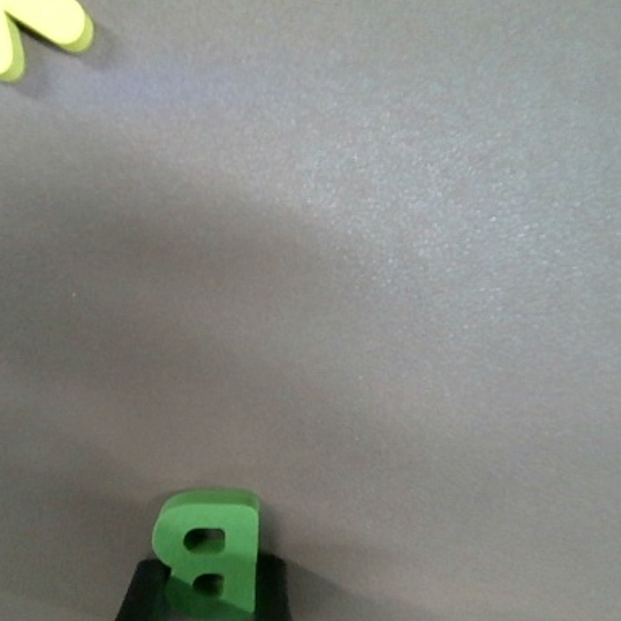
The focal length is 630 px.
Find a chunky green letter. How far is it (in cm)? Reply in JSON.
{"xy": [207, 529], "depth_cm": 15.0}
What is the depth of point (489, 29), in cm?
12.8
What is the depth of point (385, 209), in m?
0.14
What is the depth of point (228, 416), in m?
0.14
